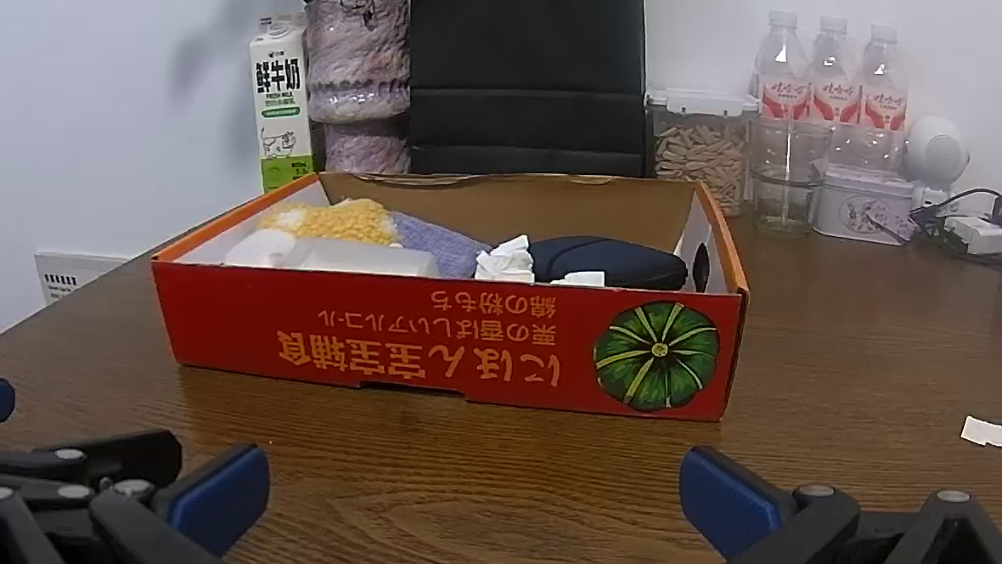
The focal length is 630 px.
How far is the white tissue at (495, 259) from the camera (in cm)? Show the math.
Actual size ≈ 3.4 cm
Opposite edges: (476, 259), (531, 259)
Size in pixels = 531 - 476 = 55 px
Distance from the camera = focal length · actual size / size in pixels = 630 · 3.4 / 55 = 38.9 cm
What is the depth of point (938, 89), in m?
0.583
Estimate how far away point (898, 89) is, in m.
0.569
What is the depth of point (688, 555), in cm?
22.3
